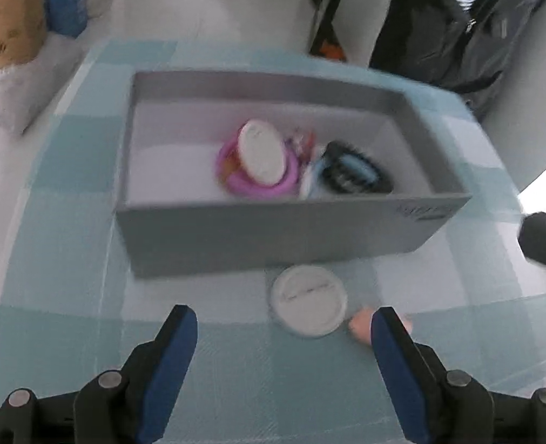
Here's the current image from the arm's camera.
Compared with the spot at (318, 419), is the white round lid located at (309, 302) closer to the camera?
No

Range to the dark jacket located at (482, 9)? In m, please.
About 0.32 m

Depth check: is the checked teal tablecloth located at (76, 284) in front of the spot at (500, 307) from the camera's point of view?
Yes

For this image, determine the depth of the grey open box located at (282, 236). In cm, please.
About 15 cm

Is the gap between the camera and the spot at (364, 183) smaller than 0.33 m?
Yes

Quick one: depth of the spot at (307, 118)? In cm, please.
About 22 cm

